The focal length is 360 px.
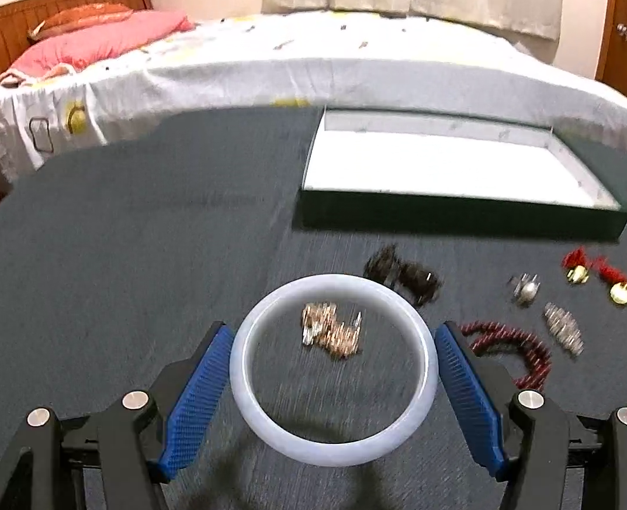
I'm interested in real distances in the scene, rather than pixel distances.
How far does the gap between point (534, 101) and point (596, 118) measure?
156 mm

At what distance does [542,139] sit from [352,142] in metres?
0.276

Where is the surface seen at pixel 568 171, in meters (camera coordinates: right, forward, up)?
(0.328, 0.372, 0.106)

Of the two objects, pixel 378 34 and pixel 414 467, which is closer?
pixel 414 467

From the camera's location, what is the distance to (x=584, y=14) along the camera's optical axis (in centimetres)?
131.2

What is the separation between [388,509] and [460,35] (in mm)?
1391

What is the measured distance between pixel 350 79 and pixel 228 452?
24.19 inches

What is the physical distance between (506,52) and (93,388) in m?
1.180

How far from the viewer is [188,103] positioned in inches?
26.04

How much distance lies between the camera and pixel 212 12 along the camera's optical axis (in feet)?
5.741

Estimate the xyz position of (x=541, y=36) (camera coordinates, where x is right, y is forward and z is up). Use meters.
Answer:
(1.283, 1.458, 1.231)

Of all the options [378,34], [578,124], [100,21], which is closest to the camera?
[578,124]

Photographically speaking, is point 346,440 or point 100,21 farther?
point 100,21

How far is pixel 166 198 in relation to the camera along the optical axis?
1.138 feet

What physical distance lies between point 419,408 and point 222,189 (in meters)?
0.303

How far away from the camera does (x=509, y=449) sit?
61 millimetres

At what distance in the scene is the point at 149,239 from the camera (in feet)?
0.977

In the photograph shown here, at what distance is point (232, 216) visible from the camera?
318 millimetres

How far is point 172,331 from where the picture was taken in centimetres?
22.4

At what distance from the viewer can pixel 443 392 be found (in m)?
0.185

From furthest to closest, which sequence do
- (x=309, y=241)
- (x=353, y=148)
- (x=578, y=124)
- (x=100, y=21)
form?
(x=100, y=21)
(x=578, y=124)
(x=353, y=148)
(x=309, y=241)

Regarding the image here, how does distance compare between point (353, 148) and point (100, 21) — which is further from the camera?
point (100, 21)

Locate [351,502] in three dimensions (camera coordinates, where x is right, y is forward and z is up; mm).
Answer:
(16, 143, -119)
